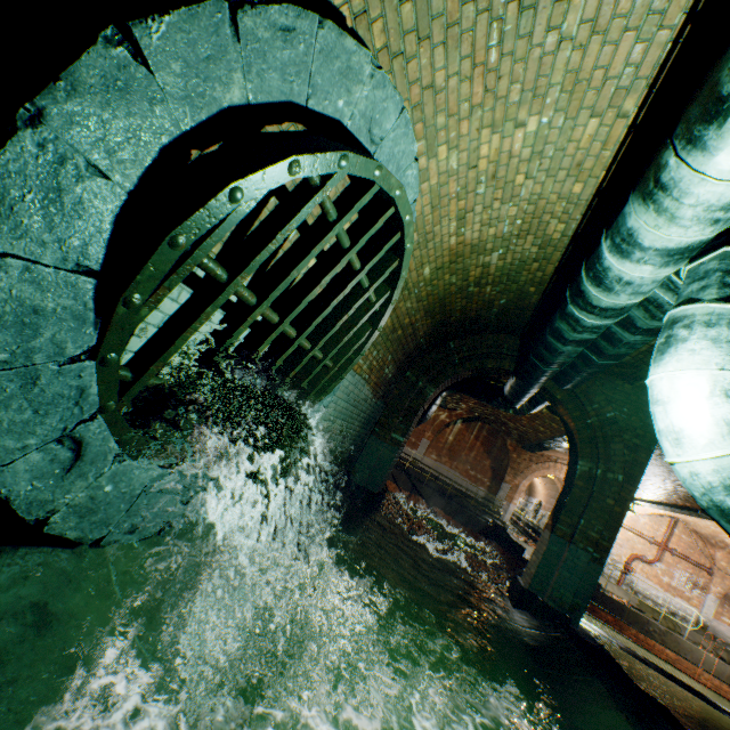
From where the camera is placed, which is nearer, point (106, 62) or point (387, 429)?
point (106, 62)

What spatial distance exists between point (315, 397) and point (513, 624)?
16.6 ft

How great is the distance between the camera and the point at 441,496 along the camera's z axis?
1902cm

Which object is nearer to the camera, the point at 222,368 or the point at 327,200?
the point at 327,200

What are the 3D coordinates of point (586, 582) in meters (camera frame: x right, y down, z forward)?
(3.87, 3.80, 6.38)

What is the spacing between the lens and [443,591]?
5988 millimetres

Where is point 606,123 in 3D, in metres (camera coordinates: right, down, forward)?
(1.92, -1.92, 2.91)

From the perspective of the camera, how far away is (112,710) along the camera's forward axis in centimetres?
165

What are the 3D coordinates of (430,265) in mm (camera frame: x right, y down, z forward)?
(846, -1287, 4707)

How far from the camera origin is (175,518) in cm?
262

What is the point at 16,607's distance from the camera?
166cm

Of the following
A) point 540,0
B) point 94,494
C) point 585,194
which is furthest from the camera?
point 585,194

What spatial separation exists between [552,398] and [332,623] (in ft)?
20.0

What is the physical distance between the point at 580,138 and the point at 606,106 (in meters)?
0.30

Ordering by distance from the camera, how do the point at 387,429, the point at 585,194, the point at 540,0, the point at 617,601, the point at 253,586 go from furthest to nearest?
the point at 617,601 → the point at 387,429 → the point at 585,194 → the point at 253,586 → the point at 540,0

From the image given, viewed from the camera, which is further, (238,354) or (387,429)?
(387,429)

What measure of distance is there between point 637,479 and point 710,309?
5.64 m

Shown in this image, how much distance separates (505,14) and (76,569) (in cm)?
407

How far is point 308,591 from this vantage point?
11.5 feet

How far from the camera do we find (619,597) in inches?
671

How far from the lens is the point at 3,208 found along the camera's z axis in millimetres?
1138

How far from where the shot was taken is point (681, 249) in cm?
251

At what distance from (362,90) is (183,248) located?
4.69 ft
